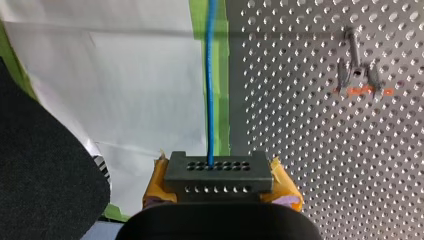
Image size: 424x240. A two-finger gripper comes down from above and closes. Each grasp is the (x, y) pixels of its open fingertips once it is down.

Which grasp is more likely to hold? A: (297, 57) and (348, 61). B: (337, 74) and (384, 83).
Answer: B

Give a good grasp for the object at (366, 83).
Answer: [[332, 74], [386, 88]]

